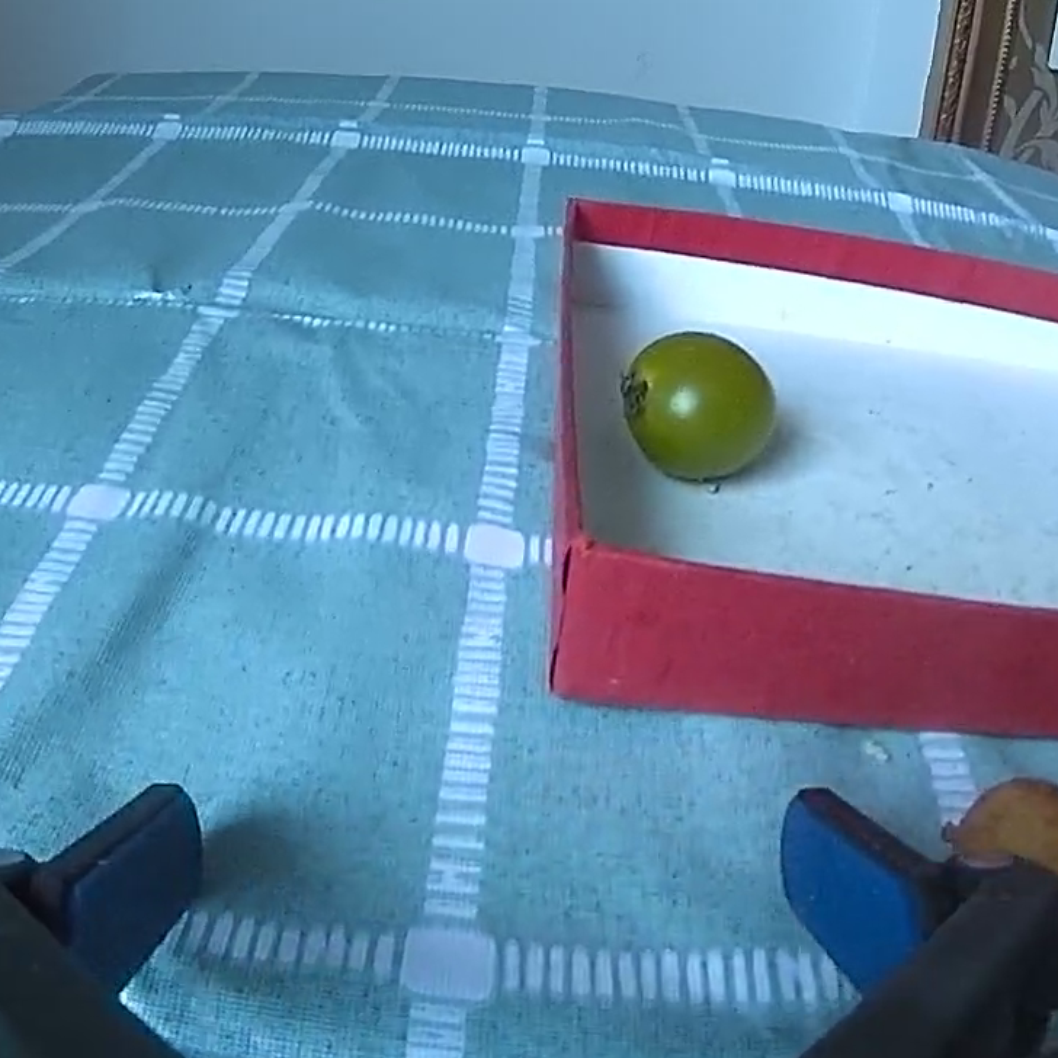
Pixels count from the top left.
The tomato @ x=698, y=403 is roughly 3.4 cm across.
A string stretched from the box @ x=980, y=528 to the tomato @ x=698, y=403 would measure 8.1 cm.
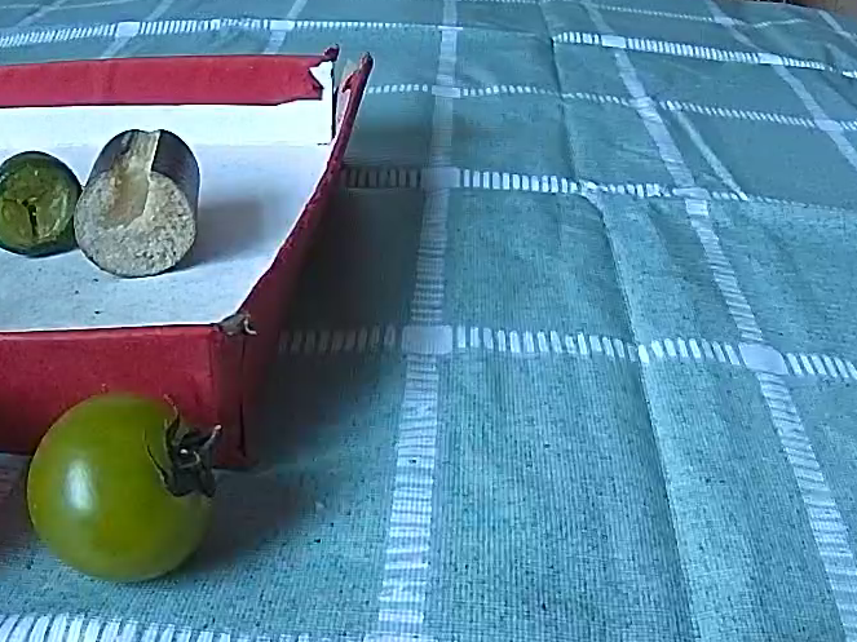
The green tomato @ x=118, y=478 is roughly 3.3 cm across.
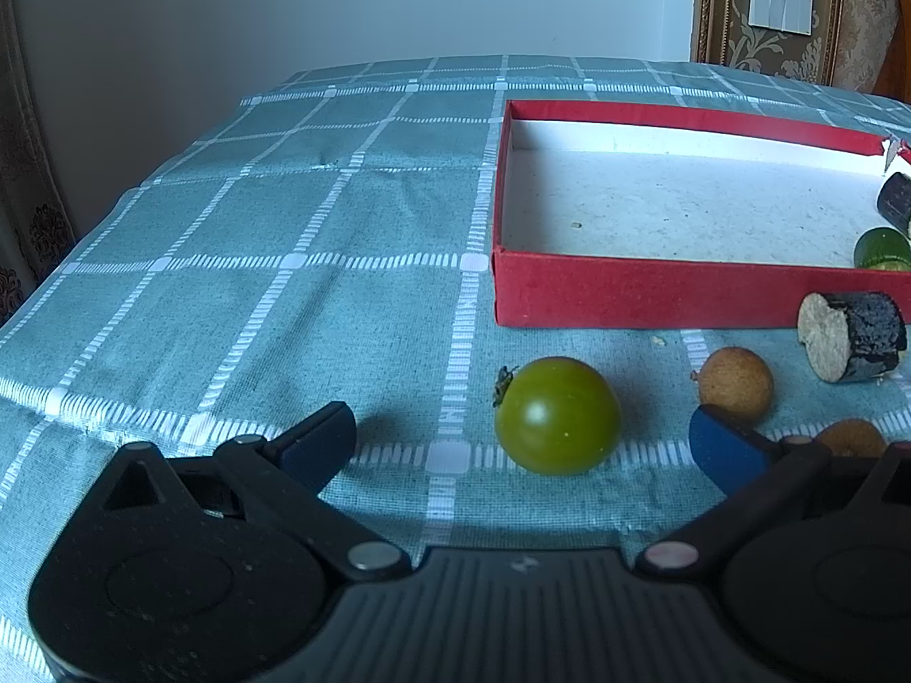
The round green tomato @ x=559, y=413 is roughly 3.4 cm across.
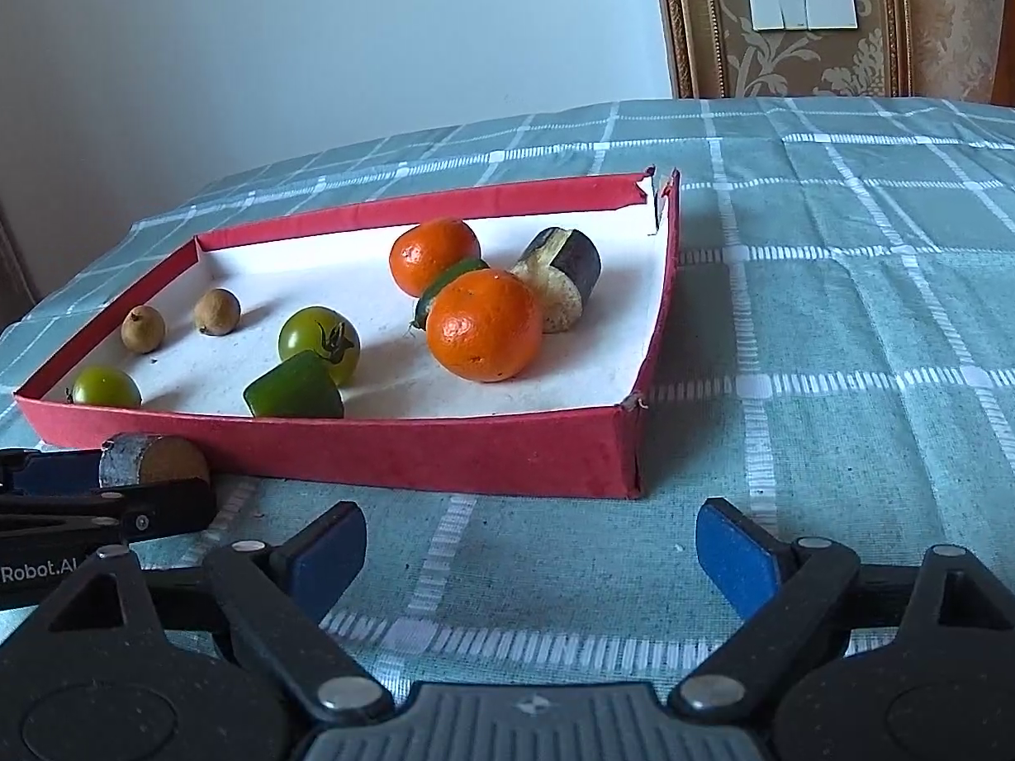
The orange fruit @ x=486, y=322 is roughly 4.2 cm across.
